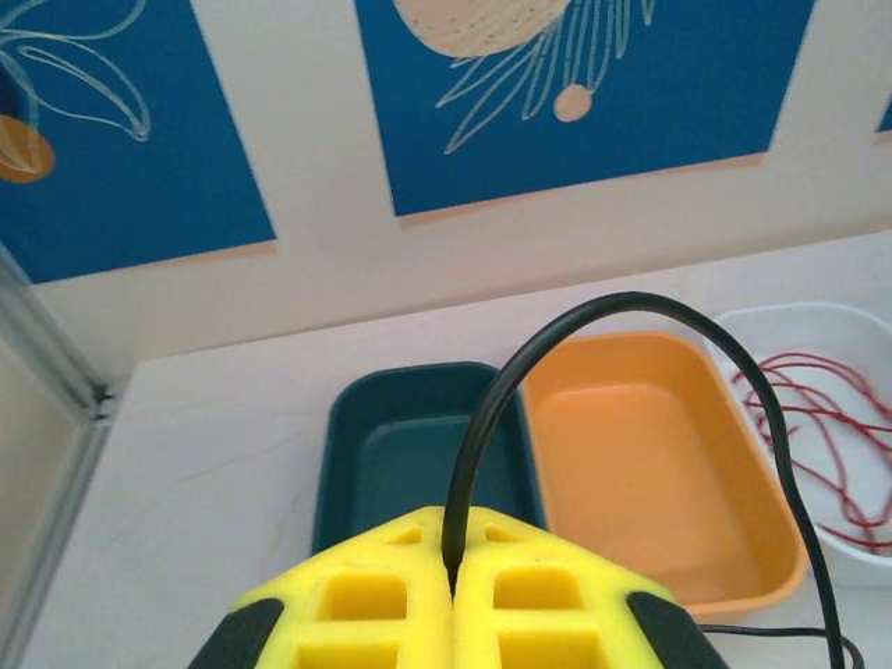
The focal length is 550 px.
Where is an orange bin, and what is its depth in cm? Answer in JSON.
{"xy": [658, 481], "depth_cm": 45.8}
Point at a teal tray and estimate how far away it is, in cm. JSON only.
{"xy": [397, 424], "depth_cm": 52.6}
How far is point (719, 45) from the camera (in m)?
0.510
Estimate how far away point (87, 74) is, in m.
0.439
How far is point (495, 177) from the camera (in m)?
0.563
